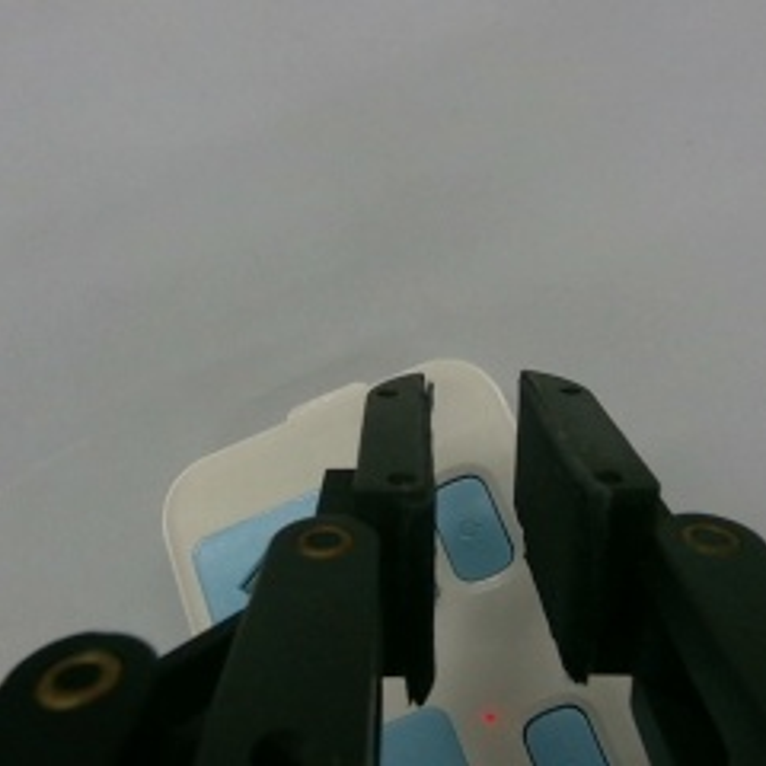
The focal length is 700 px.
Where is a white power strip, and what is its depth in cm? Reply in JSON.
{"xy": [505, 713], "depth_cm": 11.6}
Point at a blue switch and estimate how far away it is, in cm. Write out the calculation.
Location: (550, 726)
Endpoints: (525, 735), (595, 735)
Span in the image = 595 − 525 = 70 px
Actual span ≈ 1.2 cm
Depth = focal length × actual span ÷ span in the image = 700 × 1.2 ÷ 70 = 12.0 cm
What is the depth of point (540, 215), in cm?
17.0
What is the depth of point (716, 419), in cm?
15.3
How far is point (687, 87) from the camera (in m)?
0.174
